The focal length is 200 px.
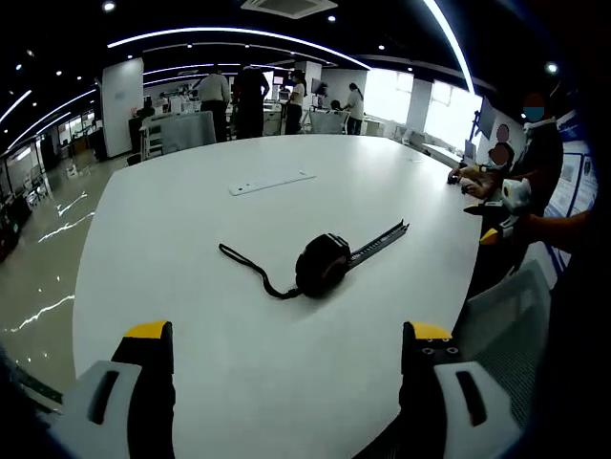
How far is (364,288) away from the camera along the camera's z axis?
0.324m

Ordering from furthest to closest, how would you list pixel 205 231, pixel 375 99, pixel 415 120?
1. pixel 375 99
2. pixel 415 120
3. pixel 205 231

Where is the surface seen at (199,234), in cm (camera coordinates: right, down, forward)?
(-20.6, 0.1, 38.8)

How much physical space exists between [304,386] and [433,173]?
1.362 m

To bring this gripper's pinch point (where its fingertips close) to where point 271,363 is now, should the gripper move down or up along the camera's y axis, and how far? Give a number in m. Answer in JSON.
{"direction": "down", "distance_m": 0.106}

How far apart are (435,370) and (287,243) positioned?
1.155 feet

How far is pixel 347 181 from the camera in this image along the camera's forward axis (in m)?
0.685

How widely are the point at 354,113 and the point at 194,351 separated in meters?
4.979

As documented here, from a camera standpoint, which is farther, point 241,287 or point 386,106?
point 386,106

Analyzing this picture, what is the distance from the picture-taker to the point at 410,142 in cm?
461.2

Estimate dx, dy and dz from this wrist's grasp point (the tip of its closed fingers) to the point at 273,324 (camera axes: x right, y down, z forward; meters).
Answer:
(-0.037, 0.069, 0.148)

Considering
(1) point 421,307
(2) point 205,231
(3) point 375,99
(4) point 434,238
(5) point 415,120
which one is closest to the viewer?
(1) point 421,307

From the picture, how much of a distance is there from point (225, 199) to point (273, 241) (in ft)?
0.683

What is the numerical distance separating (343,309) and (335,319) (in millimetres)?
23

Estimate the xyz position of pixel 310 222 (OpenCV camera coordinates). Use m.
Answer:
(0.030, -0.027, 0.458)

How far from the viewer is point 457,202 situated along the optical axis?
73.4cm

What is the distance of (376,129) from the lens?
14.970 feet

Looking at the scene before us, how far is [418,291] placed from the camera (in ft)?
1.055

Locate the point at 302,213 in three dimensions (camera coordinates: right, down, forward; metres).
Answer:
(0.011, -0.049, 0.483)

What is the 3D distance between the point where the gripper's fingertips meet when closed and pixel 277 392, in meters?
0.152

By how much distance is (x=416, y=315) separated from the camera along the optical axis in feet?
0.920

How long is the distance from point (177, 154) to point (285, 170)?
594 millimetres

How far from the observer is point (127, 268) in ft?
0.947

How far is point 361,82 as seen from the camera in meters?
5.043

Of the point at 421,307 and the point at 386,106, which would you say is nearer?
the point at 421,307

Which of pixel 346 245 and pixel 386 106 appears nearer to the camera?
pixel 346 245

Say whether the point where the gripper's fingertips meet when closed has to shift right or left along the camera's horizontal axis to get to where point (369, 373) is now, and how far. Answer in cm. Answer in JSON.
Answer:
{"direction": "right", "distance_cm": 9.3}
